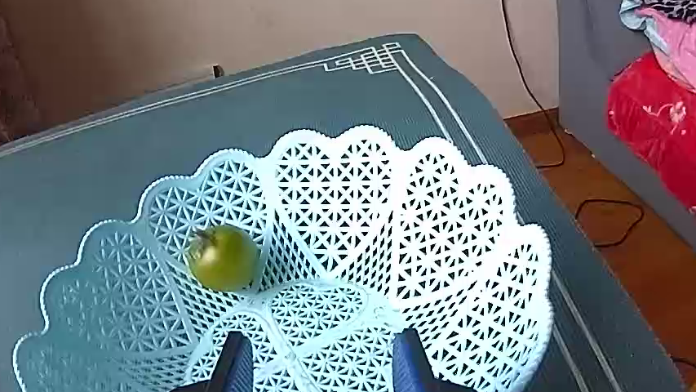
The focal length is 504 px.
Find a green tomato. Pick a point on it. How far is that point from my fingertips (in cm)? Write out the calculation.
Where the fingertips would meet: at (325, 355), depth ≈ 12.9 cm
Green tomato: at (223, 255), depth ≈ 24.2 cm
Forward = object depth - fingertip depth = 24.2 - 12.9 = 11.3 cm
Right of the fingertips ≈ -4.9 cm
Down from the fingertips ≈ -1.7 cm
Total distance = √(forward² + right² + down²) = √(11.3² + (-4.9)² + (-1.7)²) = 12.4 cm
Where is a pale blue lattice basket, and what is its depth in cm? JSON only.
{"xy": [409, 200], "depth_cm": 23.8}
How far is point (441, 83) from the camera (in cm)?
41.0
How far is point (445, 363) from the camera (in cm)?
18.4
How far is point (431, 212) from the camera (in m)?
0.227
